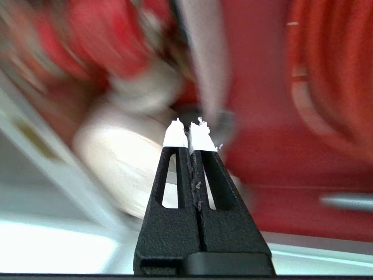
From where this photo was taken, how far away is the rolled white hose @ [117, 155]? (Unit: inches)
Its depth is about 16.8 in.

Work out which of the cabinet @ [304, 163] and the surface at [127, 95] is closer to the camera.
Closer: the surface at [127, 95]

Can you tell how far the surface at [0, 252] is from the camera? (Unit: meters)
The depth is 0.754 m.

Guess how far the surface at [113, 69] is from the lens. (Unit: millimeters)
The depth is 306 mm.

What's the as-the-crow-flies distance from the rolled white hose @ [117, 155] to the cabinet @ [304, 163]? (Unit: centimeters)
Looks like 36.2 cm.

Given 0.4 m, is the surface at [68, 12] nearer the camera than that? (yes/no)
Yes.

